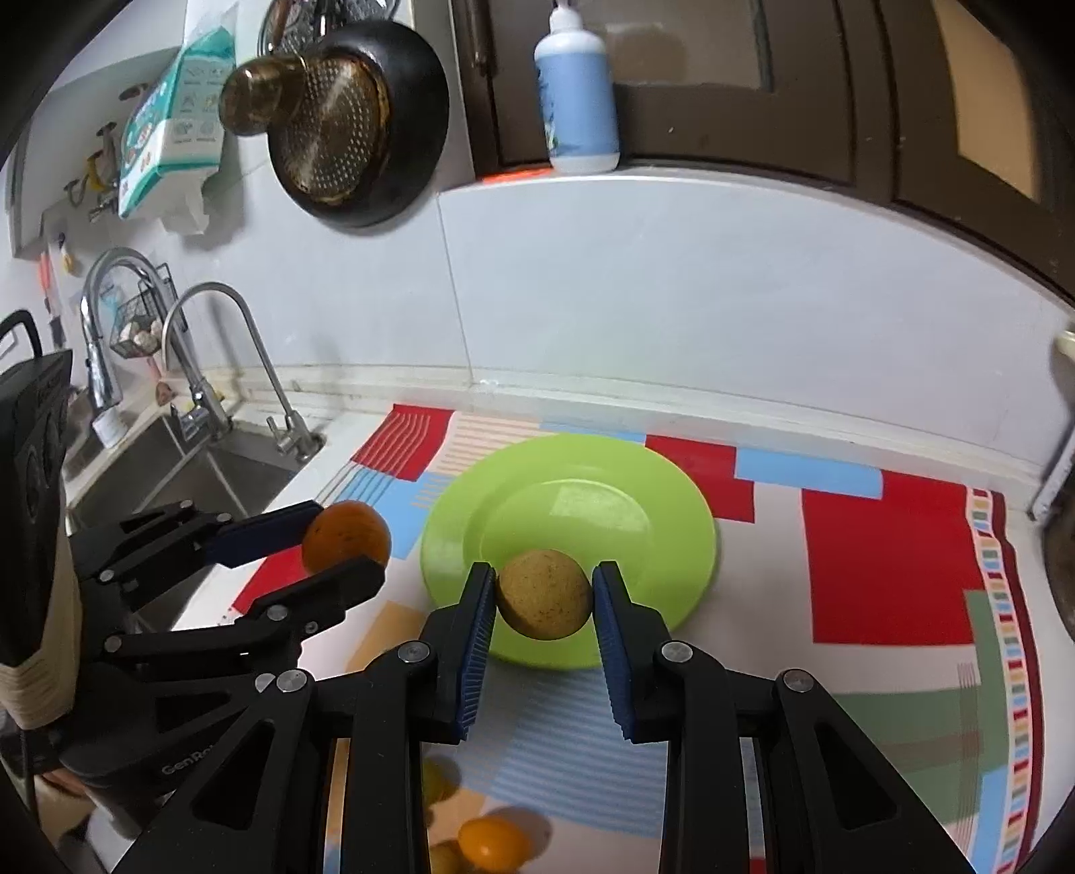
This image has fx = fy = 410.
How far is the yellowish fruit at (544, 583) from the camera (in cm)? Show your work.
Physical size ≈ 2.7 cm
Opposite edges: (544, 548), (544, 641)
Size in pixels = 641 - 548 = 93 px
Depth = focal length * physical size / size in pixels = 410 * 2.7 / 93 = 11.9 cm
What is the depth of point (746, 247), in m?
0.254
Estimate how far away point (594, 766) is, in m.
0.185
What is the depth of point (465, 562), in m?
0.294
